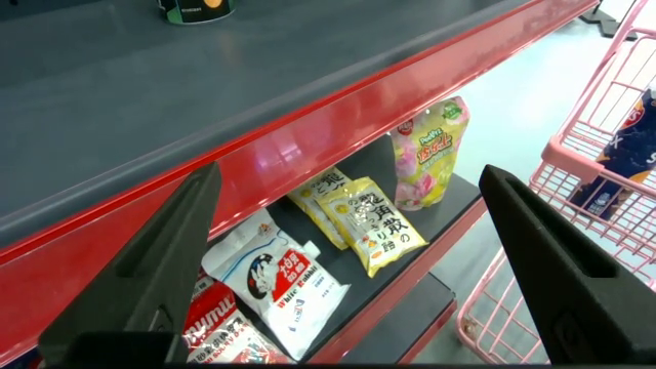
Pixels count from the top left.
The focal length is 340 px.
What's the distance from my viewpoint to the red-edged shelf at column 308, row 133? 208 mm.
Find the distance between the spot at pixel column 248, row 132 and the camera. Its depth is about 186 mm.
Let me know the depth of the spot at pixel column 345, row 119. Its depth is about 223 mm.
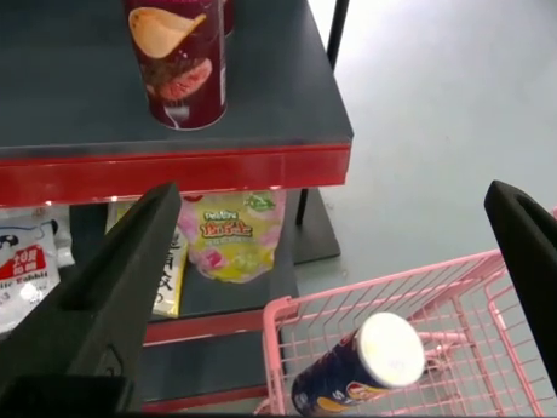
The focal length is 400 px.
What's the distance from my viewpoint to the spot at pixel column 46, row 269? 661 mm.
Find the distance between the spot at pixel column 501, row 166 and the camera. Its depth is about 1563 mm.
Let me know the depth of the spot at pixel column 455, row 235. Its depth is about 1373 mm.
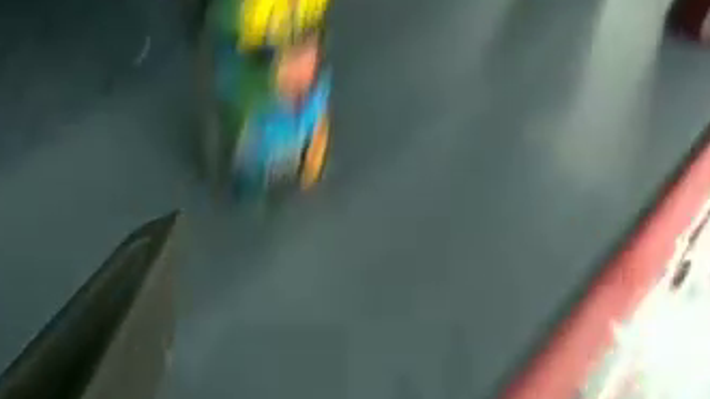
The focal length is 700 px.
What's the distance from my viewpoint to the green can at column 267, row 48? 309 mm.
Find the distance between the spot at pixel column 249, row 33 and the camera. Its depth is about 301 mm.
Let me know the depth of the spot at pixel column 76, row 260. Its depth is about 367 mm.
